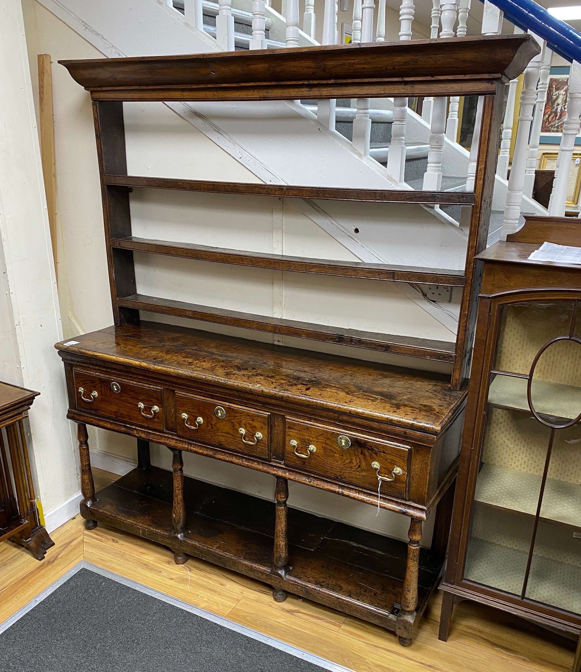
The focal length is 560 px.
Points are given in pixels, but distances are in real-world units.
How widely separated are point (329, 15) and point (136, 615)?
2272 millimetres

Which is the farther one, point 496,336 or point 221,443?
point 221,443

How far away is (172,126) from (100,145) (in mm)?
312

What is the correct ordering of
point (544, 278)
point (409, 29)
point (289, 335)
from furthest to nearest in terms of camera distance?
point (289, 335) > point (409, 29) > point (544, 278)

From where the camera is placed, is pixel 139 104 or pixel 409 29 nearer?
pixel 409 29

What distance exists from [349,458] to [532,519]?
610 millimetres

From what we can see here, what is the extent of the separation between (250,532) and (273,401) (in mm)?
753

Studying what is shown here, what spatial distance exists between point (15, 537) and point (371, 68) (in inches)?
91.0

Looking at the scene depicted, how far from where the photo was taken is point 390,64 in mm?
1609

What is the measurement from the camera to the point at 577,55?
1.65m

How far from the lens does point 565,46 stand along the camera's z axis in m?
1.66

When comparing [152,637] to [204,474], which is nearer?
[152,637]

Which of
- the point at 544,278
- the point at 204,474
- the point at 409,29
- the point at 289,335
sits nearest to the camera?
the point at 544,278

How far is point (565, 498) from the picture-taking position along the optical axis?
1.75 meters

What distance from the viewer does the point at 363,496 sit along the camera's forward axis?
5.94 feet

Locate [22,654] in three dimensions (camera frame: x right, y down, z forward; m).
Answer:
(-0.91, 1.09, 1.89)

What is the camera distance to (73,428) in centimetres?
259

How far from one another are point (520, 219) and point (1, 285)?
2.00 meters

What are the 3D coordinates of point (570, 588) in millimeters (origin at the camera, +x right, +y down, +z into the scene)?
(895, 808, 1777)

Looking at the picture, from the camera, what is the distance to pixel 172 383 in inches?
81.6

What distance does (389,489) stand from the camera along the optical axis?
177 centimetres

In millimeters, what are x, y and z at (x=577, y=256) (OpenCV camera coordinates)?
(816, -224, 1575)

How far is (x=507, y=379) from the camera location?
1709mm
